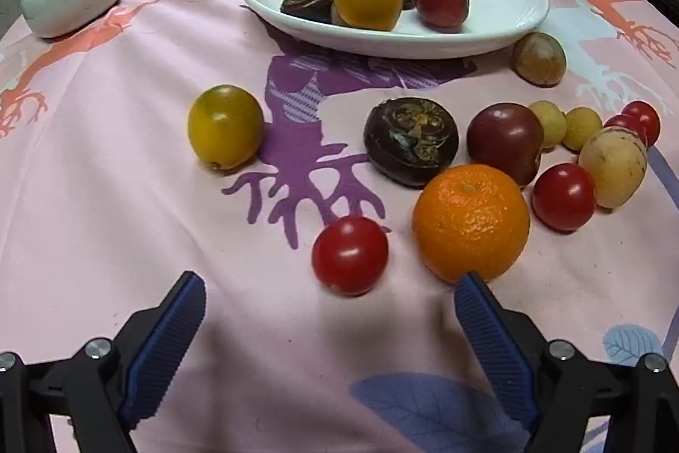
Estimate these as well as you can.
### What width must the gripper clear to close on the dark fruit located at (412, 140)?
About 43 mm.

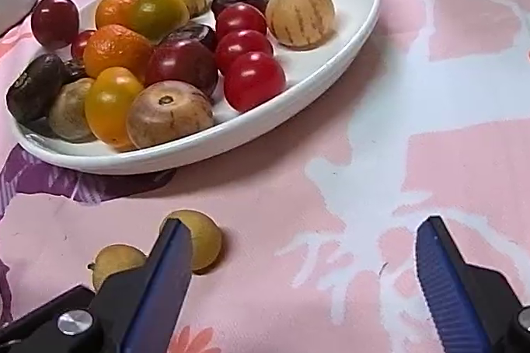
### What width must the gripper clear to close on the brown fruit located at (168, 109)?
About 41 mm.

